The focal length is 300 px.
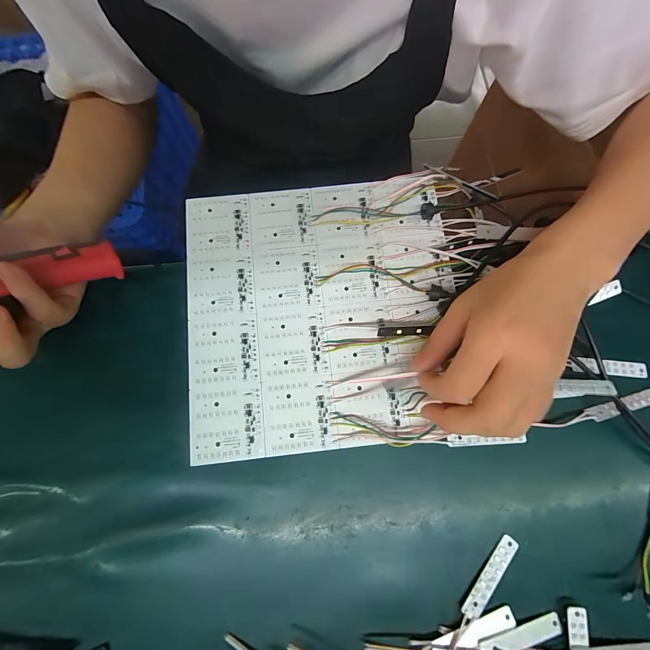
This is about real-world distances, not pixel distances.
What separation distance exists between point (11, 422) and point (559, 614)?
39.6cm

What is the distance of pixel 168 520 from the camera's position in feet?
0.738

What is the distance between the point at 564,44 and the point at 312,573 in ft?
1.246

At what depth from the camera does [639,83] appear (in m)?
0.205

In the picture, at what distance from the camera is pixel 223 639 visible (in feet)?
0.668

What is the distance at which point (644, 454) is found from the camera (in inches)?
9.45

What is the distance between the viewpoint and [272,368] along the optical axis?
245 mm

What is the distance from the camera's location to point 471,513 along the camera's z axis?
224mm

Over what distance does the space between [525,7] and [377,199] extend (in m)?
0.142

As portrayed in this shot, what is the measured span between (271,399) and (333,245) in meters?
0.142

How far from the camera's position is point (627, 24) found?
6.71 inches

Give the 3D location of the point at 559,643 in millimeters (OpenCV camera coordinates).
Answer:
(158, 215, 204)

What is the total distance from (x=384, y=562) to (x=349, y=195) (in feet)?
0.977

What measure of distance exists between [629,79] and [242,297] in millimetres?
313

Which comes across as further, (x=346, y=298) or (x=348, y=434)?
(x=346, y=298)

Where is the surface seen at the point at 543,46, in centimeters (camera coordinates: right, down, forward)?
(13.3, -16.9, 18.3)

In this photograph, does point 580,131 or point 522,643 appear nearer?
point 522,643

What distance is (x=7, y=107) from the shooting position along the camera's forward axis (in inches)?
23.57

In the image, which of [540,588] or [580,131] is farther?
[580,131]

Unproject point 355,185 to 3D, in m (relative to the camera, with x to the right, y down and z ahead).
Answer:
(0.028, -0.130, 0.280)

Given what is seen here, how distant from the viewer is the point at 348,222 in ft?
0.894
